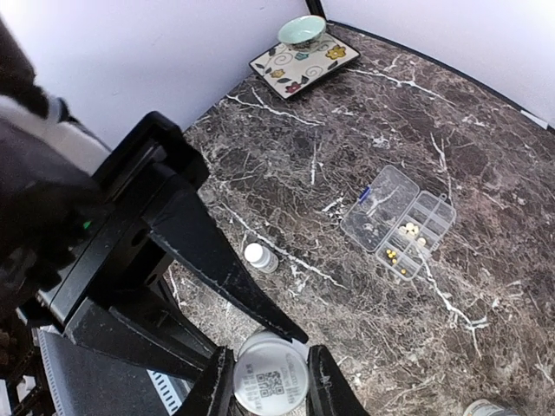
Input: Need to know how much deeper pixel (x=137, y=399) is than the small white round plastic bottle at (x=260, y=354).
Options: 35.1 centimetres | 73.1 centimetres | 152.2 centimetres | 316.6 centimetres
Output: 35.1 centimetres
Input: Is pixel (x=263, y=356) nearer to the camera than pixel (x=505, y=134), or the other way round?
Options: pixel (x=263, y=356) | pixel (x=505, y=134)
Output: pixel (x=263, y=356)
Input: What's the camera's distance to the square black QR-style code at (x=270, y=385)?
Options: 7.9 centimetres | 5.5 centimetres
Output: 7.9 centimetres
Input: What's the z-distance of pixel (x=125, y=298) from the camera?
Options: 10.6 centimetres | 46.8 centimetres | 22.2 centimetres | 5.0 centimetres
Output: 10.6 centimetres
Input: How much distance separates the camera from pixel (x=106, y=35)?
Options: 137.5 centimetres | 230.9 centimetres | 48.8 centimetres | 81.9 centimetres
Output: 48.8 centimetres
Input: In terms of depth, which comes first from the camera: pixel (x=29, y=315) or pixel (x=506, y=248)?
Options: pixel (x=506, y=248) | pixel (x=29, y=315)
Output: pixel (x=29, y=315)
